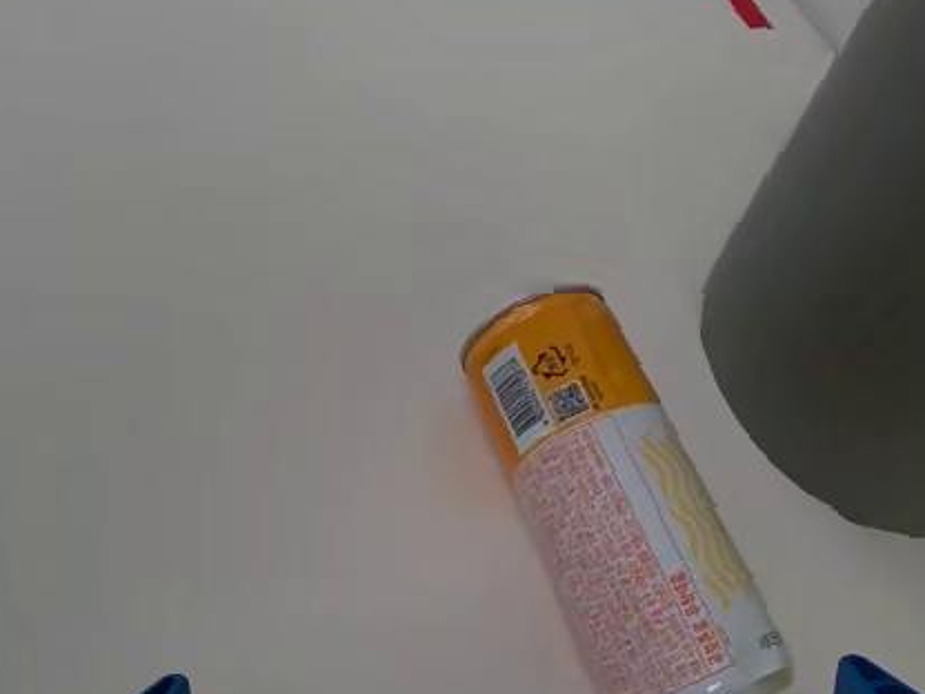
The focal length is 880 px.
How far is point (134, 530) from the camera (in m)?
0.25
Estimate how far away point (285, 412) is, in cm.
28.0
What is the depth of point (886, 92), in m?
0.24
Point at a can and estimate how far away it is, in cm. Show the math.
Position in the image: (623, 512)
Opposite edges: (539, 547), (695, 471)
Size in the image = sqrt((695 - 539)^2 + (547 - 471)^2) = 174 px
Actual size: about 5.1 cm
Distance from the camera = focal length * actual size / size in the image = 880 * 5.1 / 174 = 25.8 cm
